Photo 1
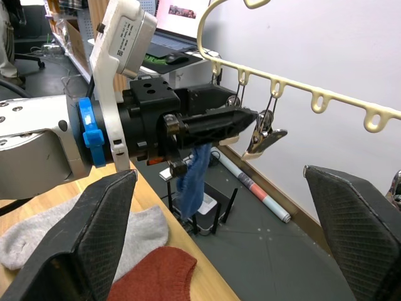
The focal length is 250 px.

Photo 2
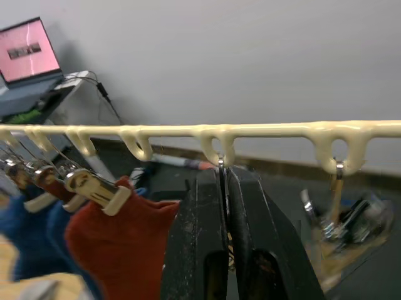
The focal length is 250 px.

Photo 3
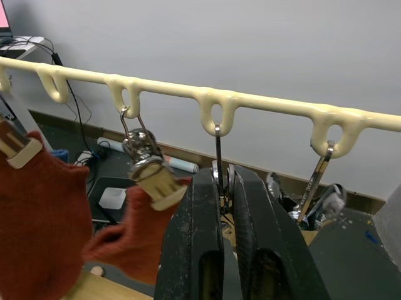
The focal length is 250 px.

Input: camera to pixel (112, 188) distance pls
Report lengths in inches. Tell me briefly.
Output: Maybe 40.4 inches.
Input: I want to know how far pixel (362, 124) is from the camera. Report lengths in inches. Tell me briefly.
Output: About 4.0 inches.
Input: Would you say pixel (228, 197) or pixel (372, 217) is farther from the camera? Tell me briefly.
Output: Pixel (372, 217), by depth.
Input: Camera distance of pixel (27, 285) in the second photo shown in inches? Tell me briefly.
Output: 13.6 inches.
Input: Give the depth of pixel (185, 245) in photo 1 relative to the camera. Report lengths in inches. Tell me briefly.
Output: About 14.1 inches.
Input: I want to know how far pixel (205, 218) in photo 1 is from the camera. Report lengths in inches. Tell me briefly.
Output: Depth: 41.7 inches.
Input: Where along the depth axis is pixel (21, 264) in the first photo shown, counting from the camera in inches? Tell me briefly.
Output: About 11.8 inches.
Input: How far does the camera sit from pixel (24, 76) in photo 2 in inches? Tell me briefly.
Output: About 42.9 inches.
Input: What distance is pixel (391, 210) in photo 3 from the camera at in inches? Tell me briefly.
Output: Roughly 35.6 inches.
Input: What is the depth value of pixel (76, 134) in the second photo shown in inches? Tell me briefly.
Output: 5.9 inches or so.
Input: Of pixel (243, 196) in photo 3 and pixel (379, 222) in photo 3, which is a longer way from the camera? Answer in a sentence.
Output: Pixel (379, 222) in photo 3 is further away.
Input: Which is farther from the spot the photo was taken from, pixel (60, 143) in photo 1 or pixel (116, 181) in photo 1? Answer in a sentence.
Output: Pixel (60, 143) in photo 1 is the more distant one.
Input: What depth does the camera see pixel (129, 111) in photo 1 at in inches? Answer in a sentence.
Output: I'd estimate 6.8 inches.
